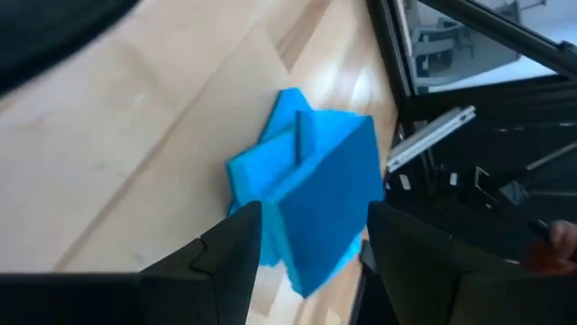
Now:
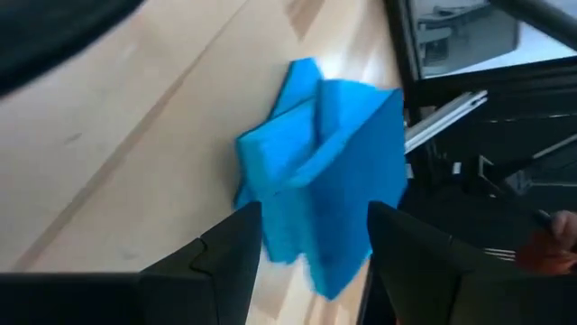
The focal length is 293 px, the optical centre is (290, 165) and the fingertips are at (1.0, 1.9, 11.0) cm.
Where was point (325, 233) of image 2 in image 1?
[300, 239]
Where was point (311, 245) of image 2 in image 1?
[289, 250]
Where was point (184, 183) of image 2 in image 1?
[184, 200]
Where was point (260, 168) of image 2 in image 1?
[246, 187]
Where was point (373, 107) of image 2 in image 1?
[346, 133]
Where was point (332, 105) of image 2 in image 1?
[309, 132]
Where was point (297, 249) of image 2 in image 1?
[277, 254]
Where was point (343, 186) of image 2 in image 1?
[317, 201]
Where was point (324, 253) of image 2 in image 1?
[299, 257]
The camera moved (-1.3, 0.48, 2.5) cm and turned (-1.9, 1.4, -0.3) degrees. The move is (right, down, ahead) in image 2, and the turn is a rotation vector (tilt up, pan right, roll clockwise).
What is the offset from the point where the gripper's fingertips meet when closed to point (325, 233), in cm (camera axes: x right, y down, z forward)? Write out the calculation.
Match in image 1: (300, 239)
Lens distortion: small
Without the rotation = (300, 239) rotated by (1.9, -1.4, 0.3) degrees = (292, 229)
Disparity in x = 292 − 325 = -33 px
Pixels from centre = 292 − 290 = 2 px
Depth = (focal length × move right − pixels from centre × move ahead) / disparity = (293 × (-1.3) − 2 × 2.5) / (-33) = (-380.9 − 5) / (-33) = -385.9 / (-33) = 11.7 cm
Right of the camera = (x − centre x) × depth / focal length = (325 − 290) × 11.7 / 293 = 1.4 cm
Down from the camera = (y − centre y) × depth / focal length = (233 − 165) × 11.7 / 293 = 2.7 cm
Offset = (right, down, depth) − fingertips = (1.4, 2.7, 11.7) − (1.0, 1.9, 11.0) = (0.4, 0.8, 0.7) cm
Between the fingers? maybe
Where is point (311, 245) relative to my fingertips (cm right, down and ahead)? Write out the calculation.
Match in image 1: (289, 250)
Lens distortion: small
Without the rotation = (289, 250) rotated by (1.9, -1.4, 0.3) degrees = (281, 240)
Disparity in x = 281 − 311 = -30 px
Pixels from centre = 281 − 290 = -9 px
Depth = (focal length × move right − pixels from centre × move ahead) / disparity = (293 × (-1.3) − (-9) × 2.5) / (-30) = (-380.9 − (-22.5)) / (-30) = -358.4 / (-30) = 11.9 cm
Right of the camera = (x − centre x) × depth / focal length = (311 − 290) × 11.9 / 293 = 0.9 cm
Down from the camera = (y − centre y) × depth / focal length = (245 − 165) × 11.9 / 293 = 3.2 cm
Offset = (right, down, depth) − fingertips = (0.9, 3.2, 11.9) − (1.0, 1.9, 11.0) = (-0.1, 1.3, 0.9) cm
Between the fingers? maybe
